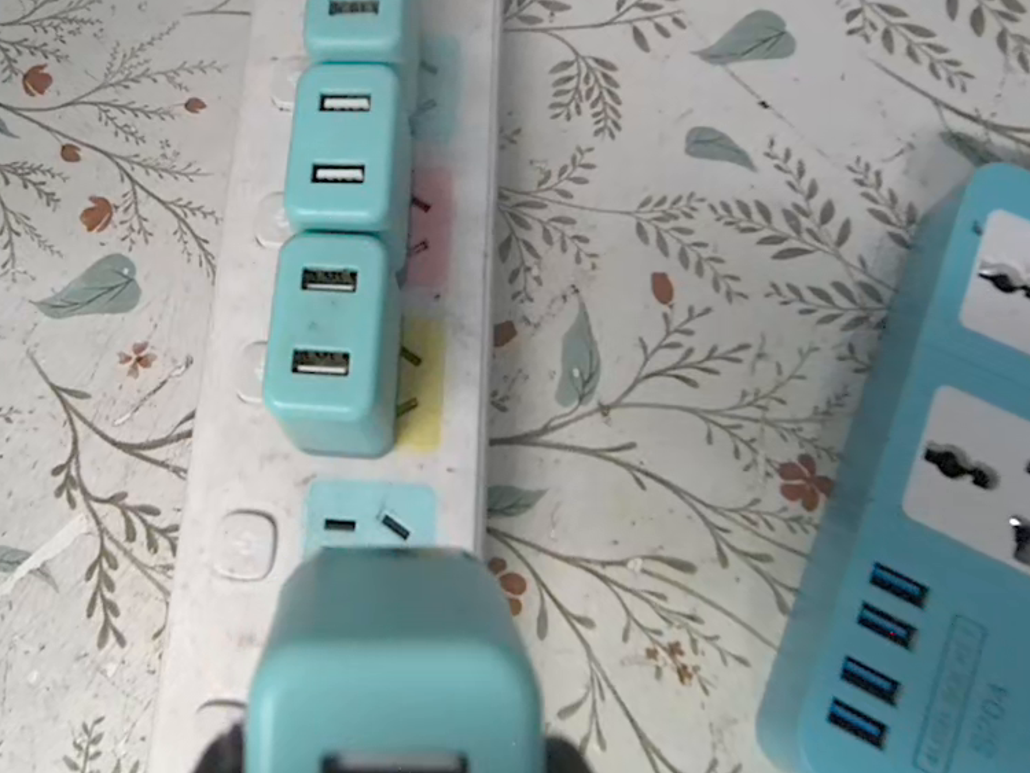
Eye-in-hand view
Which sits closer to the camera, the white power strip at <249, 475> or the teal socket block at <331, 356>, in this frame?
teal socket block
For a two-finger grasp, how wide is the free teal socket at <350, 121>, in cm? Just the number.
2.8
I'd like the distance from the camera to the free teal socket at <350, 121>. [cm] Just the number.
22.1
